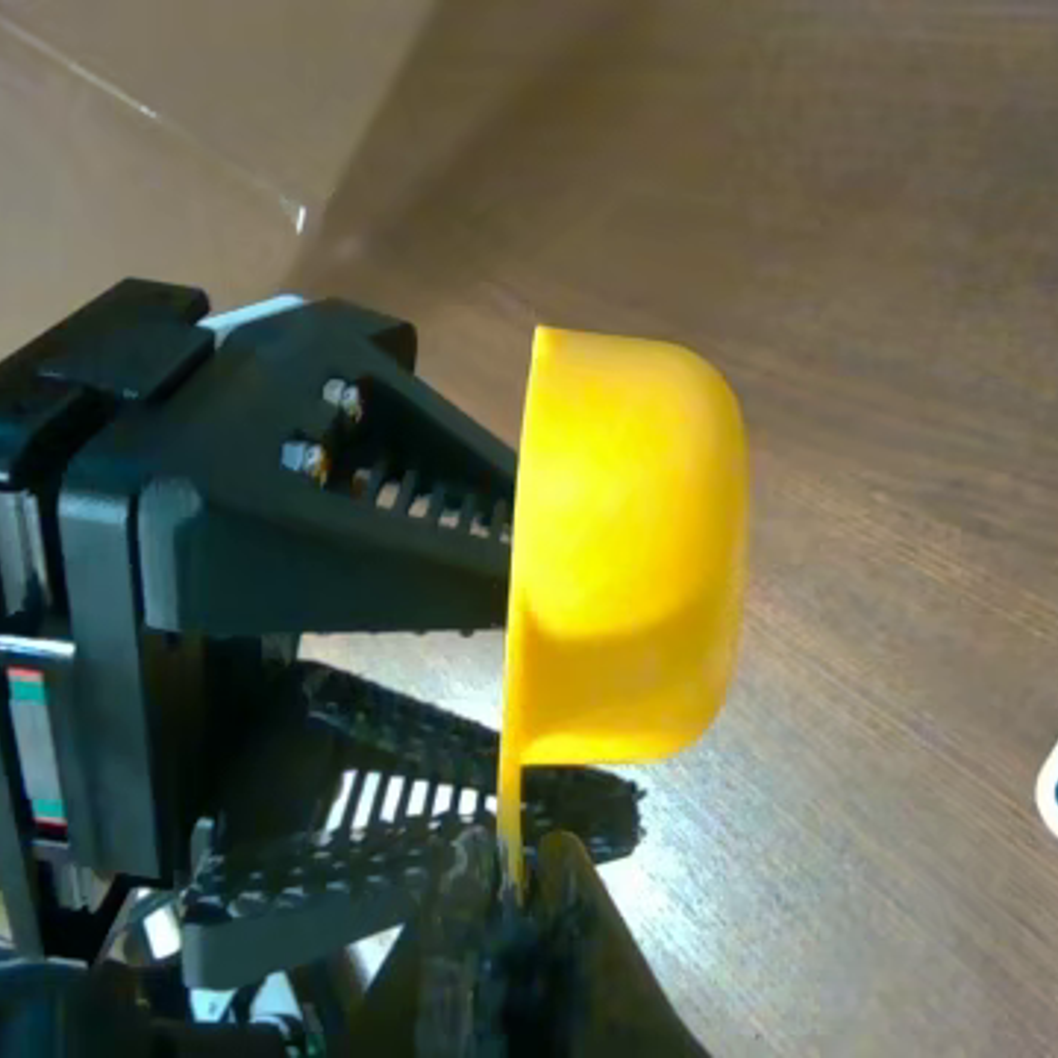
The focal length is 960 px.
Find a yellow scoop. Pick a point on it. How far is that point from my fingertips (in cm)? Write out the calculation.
Where the fingertips would meet: pixel (527, 877), depth ≈ 9.5 cm
Yellow scoop: pixel (633, 451), depth ≈ 9.4 cm
Forward = object depth − fingertip depth = 9.4 − 9.5 = -0.1 cm
Right of the fingertips ≈ 1.0 cm
Down from the fingertips ≈ -4.2 cm
Total distance = √(forward² + right² + down²) = √((-0.1)² + 1.0² + (-4.2)²) = 4.3 cm
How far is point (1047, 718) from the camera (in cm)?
26.8
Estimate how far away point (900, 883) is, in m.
0.28
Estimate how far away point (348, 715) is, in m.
0.19
